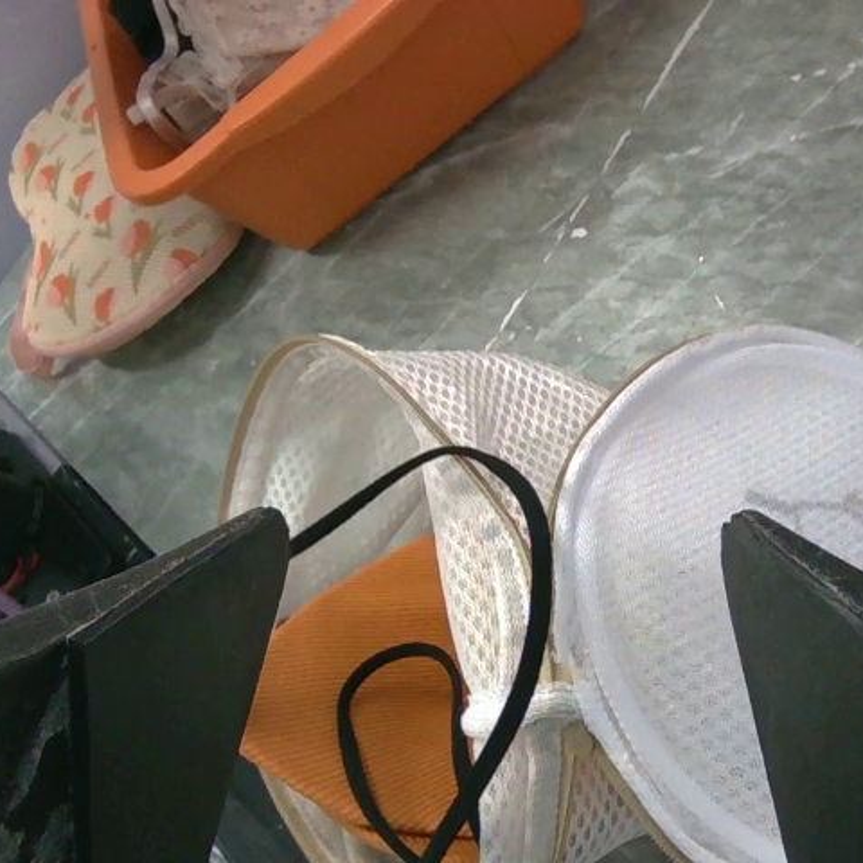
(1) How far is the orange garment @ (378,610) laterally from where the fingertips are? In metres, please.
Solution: 0.047 metres to the left
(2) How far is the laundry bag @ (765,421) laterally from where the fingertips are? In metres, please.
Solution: 0.073 metres to the right
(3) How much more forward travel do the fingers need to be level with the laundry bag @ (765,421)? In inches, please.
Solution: Approx. 2.7 inches
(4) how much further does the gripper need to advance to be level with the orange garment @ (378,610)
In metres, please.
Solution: Approx. 0.040 metres
